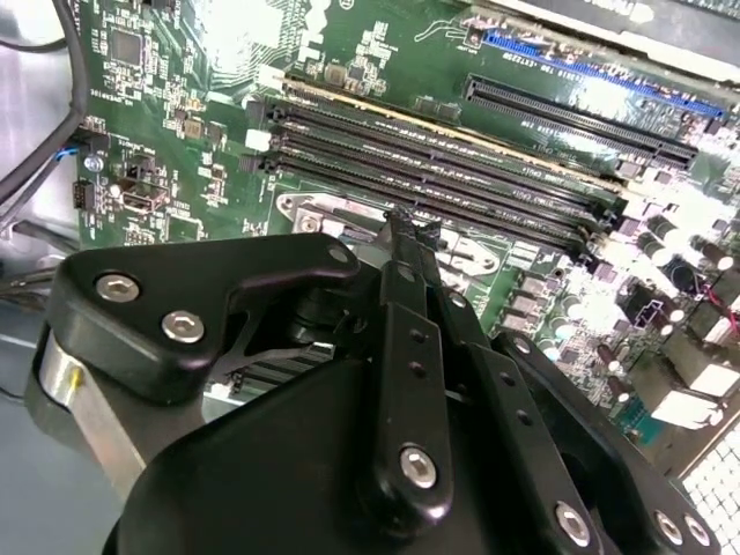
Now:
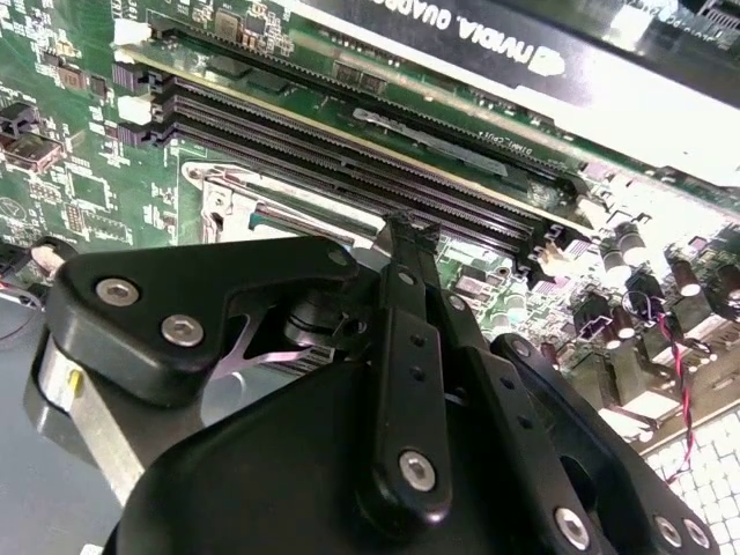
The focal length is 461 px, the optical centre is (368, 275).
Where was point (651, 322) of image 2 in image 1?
[699, 295]
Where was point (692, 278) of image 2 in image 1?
[724, 253]
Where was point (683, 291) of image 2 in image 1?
[720, 265]
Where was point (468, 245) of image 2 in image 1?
[527, 249]
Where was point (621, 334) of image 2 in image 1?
[672, 317]
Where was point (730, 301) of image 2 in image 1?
out of view
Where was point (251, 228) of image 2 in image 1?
hidden
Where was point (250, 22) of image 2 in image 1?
[352, 72]
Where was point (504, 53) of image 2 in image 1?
[614, 9]
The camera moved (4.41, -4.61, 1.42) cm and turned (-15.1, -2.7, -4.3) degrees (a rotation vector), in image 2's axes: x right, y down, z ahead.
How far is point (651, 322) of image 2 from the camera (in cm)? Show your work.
Match in image 1: (699, 295)
Lens distortion: small
Corrected for the turn = (699, 295) rotated by (15.1, 2.7, 4.3) degrees = (741, 198)
Shift in y = 198 - 322 = -124 px
Pixels from centre = 198 - 275 = -77 px
Depth = (focal length * move down - pixels from centre * move ahead) / shift = (461 * (-4.61) - (-77) * 1.42) / (-124) = (-2125.21 - (-109.34)) / (-124) = -2015.87 / (-124) = 16.3 cm
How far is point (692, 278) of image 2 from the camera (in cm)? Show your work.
Match in image 1: (724, 253)
Lens distortion: small
Corrected for the turn = (724, 253) rotated by (15.1, 2.7, 4.3) degrees = (782, 154)
Shift in y = 154 - 278 = -124 px
Pixels from centre = 154 - 275 = -121 px
Depth = (focal length * move down - pixels from centre * move ahead) / shift = (461 * (-4.61) - (-121) * 1.42) / (-124) = (-2125.21 - (-171.82)) / (-124) = -1953.39 / (-124) = 15.8 cm
